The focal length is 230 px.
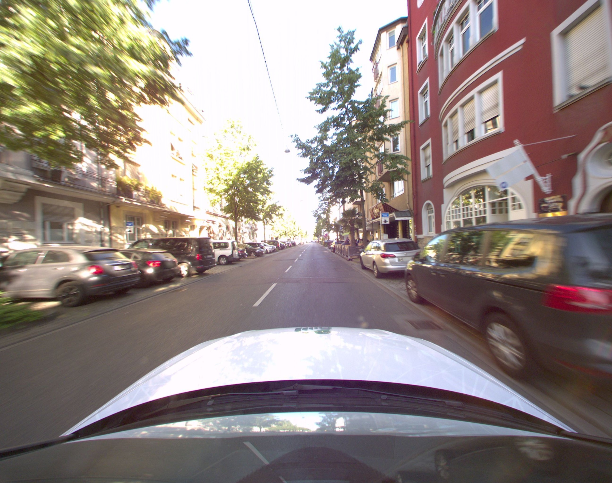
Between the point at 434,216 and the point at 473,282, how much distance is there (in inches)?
470

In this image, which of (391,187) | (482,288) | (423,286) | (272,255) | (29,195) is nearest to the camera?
(482,288)

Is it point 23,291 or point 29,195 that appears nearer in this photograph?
point 23,291

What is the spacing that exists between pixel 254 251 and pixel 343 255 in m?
10.1

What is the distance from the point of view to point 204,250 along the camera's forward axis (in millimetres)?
11415

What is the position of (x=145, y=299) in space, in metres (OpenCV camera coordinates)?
(-4.81, 1.71, 6.68)

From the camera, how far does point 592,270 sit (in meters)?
1.87

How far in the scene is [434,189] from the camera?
44.3 ft

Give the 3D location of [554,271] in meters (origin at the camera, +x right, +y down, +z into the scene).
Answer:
(2.17, 0.27, 2.04)

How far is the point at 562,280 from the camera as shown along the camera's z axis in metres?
2.00

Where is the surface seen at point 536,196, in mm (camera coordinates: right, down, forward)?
(7268, -1398, 7369)

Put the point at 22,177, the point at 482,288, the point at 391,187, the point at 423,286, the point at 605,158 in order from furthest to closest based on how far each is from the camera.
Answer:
the point at 391,187 → the point at 22,177 → the point at 605,158 → the point at 423,286 → the point at 482,288

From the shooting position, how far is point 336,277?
9.17 meters

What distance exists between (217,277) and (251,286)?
3.63 m

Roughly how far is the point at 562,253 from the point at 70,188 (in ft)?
54.5

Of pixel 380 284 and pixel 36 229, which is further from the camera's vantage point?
pixel 36 229

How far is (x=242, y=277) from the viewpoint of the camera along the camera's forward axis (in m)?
10.1

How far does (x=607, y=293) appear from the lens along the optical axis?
189 cm

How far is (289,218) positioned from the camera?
63.7 m

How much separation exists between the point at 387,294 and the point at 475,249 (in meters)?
3.45

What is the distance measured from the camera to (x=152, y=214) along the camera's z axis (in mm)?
17898

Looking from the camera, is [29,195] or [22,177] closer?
[22,177]

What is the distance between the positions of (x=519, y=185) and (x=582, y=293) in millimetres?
8164
